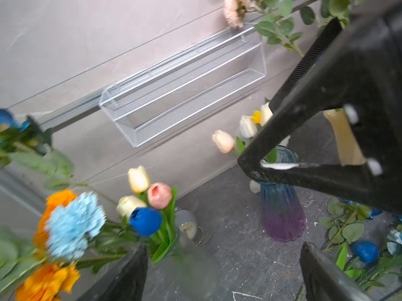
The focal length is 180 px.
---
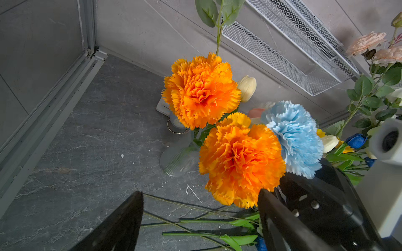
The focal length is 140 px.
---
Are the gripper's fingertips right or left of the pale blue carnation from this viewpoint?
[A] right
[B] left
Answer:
[B] left
